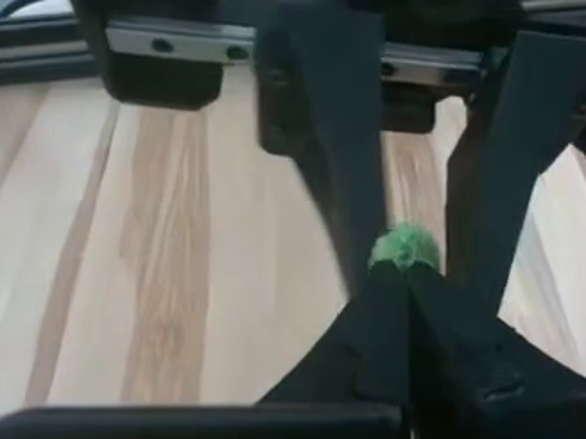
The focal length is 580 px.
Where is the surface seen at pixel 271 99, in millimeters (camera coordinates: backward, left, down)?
(-150, 5, -31)

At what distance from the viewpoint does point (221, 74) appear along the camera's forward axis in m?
0.182

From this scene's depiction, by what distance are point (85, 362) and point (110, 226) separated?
0.099 meters

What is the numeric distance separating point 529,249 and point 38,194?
0.354 metres

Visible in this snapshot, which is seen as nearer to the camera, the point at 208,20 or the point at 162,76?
the point at 208,20

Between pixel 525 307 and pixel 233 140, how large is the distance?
24.6 centimetres

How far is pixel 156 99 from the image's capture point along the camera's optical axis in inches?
7.10

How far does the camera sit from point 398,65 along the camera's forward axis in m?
0.156

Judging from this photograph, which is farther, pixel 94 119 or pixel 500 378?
pixel 94 119

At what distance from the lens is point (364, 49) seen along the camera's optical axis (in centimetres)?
13.2

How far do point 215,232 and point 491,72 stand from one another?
0.931 feet

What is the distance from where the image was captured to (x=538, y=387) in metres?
0.060

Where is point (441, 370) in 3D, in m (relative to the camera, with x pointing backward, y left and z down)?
(-0.073, -0.019, 0.019)

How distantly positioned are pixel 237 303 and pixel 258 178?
10.2cm

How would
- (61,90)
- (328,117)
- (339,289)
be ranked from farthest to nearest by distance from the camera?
(61,90) > (339,289) > (328,117)

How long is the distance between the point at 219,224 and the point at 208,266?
3.3cm

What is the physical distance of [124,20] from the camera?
15.0 centimetres

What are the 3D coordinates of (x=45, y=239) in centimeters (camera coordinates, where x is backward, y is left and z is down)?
(-42.3, 17.2, 1.3)

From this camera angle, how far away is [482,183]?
0.131 metres

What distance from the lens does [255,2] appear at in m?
0.156

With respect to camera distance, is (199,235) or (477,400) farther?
(199,235)

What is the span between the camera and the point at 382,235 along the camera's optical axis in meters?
0.127

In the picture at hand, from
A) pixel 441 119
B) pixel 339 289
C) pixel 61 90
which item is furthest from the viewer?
pixel 61 90
